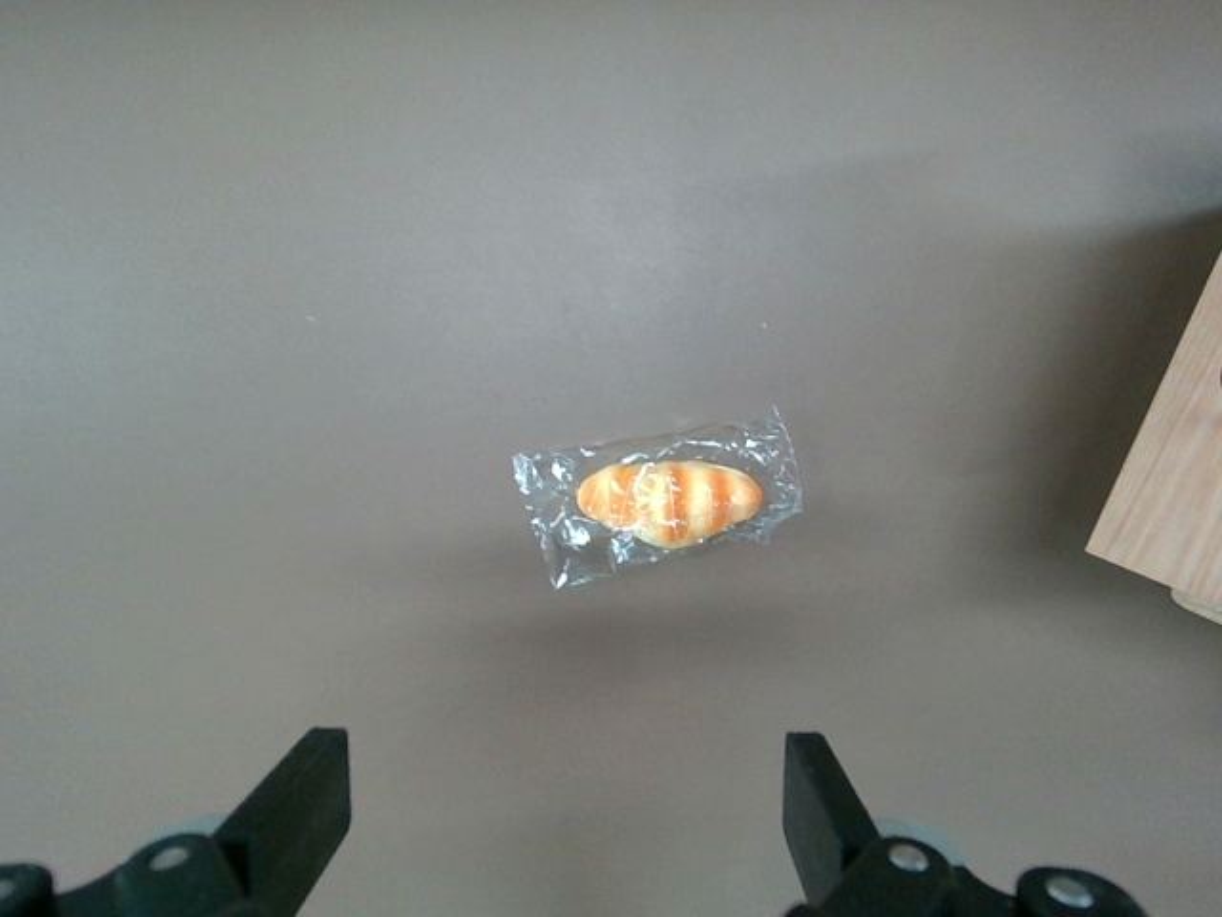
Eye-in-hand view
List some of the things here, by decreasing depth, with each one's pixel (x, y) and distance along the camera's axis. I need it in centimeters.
1. plastic wrapped bread: [598, 511]; 52.5 cm
2. light wooden box: [1159, 520]; 37.5 cm

